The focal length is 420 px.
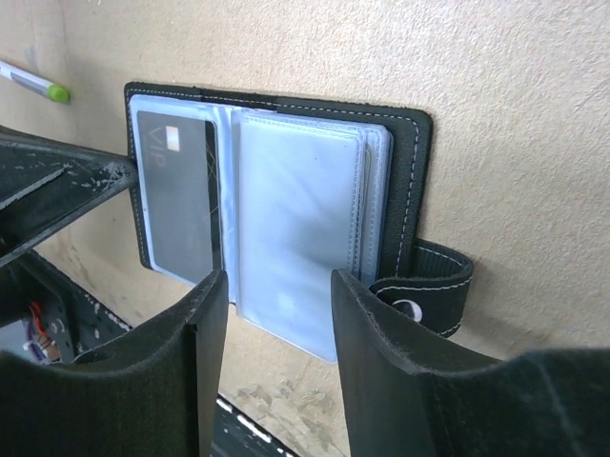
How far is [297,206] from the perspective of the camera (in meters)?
0.15

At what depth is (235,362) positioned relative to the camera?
0.23 m

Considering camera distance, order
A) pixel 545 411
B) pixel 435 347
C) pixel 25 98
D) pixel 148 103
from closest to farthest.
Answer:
pixel 545 411 → pixel 435 347 → pixel 148 103 → pixel 25 98

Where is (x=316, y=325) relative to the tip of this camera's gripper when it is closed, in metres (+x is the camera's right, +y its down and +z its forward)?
(0.014, 0.022, 0.021)

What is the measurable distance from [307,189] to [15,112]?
11.16 inches

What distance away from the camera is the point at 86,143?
0.836ft

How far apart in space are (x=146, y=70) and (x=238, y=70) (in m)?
0.06

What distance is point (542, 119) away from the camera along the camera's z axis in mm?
110

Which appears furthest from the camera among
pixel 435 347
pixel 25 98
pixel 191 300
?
pixel 25 98

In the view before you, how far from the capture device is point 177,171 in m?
0.19

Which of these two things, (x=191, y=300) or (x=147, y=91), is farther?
(x=147, y=91)

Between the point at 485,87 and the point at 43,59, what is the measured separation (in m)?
0.27

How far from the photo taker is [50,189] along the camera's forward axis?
200 mm

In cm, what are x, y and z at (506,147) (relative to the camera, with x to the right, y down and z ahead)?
(5.6, -2.3, 11.7)

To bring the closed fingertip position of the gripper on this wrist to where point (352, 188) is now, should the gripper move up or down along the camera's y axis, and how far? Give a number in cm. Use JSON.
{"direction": "up", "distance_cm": 3.1}

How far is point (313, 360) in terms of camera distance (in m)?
0.19

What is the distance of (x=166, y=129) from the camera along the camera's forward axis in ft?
0.62

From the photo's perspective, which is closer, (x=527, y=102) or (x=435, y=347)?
(x=435, y=347)

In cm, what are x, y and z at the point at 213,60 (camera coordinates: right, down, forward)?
(-3.8, -7.0, 17.1)

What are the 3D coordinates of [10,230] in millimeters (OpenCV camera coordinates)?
(-148, 1, 198)

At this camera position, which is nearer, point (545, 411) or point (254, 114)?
point (545, 411)

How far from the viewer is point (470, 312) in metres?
0.14

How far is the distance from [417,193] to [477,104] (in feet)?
0.10

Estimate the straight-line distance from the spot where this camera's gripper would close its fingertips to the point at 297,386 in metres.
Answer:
0.08

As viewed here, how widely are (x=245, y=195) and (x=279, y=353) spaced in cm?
8.6

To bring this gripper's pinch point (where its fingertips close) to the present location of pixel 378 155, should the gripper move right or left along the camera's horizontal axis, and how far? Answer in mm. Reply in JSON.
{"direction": "right", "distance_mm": 33}

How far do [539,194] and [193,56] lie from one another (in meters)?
0.14
